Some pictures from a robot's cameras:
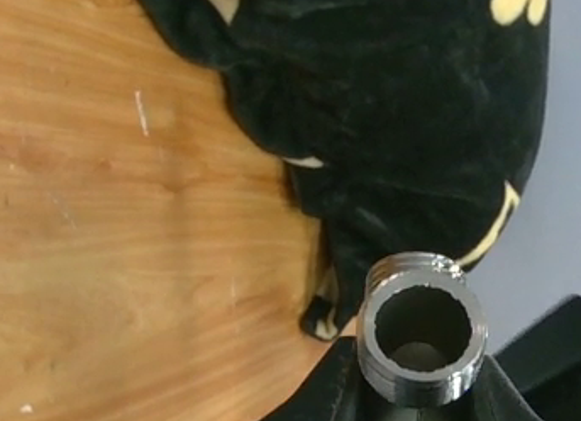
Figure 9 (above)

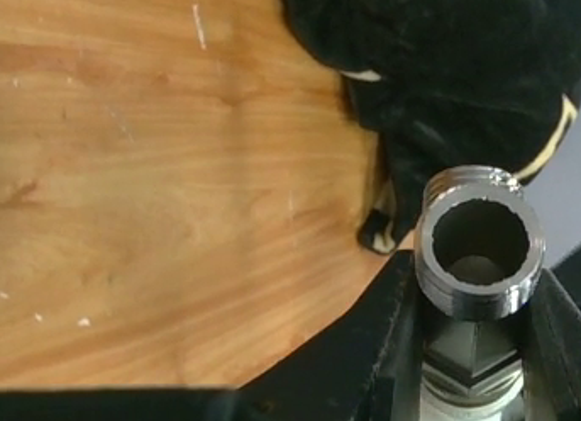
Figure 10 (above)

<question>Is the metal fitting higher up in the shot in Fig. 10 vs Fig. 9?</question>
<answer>yes</answer>
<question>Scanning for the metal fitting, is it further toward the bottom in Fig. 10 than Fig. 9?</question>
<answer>no</answer>
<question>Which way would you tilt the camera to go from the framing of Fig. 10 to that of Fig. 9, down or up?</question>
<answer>up</answer>
